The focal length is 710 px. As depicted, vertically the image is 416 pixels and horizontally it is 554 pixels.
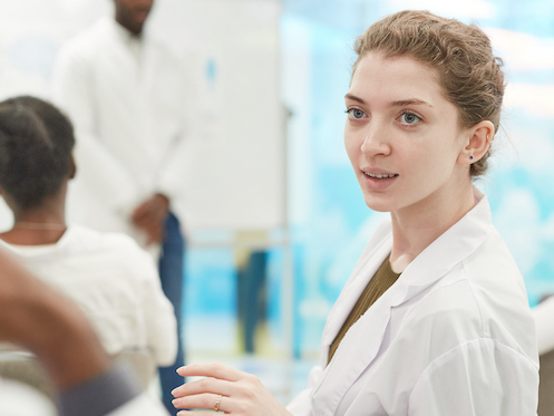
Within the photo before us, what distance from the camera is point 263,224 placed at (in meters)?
3.82

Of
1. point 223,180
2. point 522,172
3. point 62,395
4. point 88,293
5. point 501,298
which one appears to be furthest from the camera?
point 522,172

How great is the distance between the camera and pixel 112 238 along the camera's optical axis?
1.61 meters

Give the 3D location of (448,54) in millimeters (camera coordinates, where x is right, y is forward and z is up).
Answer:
(274, 1126, 246)

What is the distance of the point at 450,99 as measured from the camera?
1147mm

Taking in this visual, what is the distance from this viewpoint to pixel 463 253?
110cm

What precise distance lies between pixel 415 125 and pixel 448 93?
0.07m

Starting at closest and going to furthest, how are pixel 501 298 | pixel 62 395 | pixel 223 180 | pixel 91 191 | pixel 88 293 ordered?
1. pixel 62 395
2. pixel 501 298
3. pixel 88 293
4. pixel 91 191
5. pixel 223 180

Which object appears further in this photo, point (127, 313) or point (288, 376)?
point (288, 376)

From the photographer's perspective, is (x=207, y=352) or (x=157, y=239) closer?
(x=157, y=239)

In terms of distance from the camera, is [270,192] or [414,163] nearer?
[414,163]

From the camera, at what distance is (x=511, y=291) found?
104cm

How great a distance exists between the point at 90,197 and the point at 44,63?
1189 millimetres

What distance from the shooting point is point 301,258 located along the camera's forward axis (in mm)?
4748

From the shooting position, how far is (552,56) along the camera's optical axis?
4546mm

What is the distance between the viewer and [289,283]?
13.8 feet

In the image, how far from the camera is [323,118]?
4671mm

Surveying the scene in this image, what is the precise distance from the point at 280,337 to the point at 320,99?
1.57 metres

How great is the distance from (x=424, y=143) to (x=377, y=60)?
6.2 inches

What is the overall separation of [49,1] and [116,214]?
4.72 ft

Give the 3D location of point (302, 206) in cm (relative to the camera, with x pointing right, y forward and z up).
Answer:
(17, 475, 1)

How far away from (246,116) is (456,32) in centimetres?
272

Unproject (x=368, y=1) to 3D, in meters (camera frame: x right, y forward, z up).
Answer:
(0.60, 4.59, 1.35)
